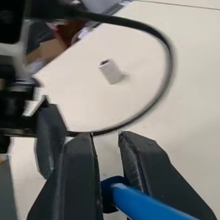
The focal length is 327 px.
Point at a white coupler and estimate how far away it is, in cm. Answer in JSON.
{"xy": [110, 71], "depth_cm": 46.5}
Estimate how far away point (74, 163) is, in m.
0.074
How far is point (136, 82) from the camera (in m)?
0.442
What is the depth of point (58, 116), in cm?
18.2
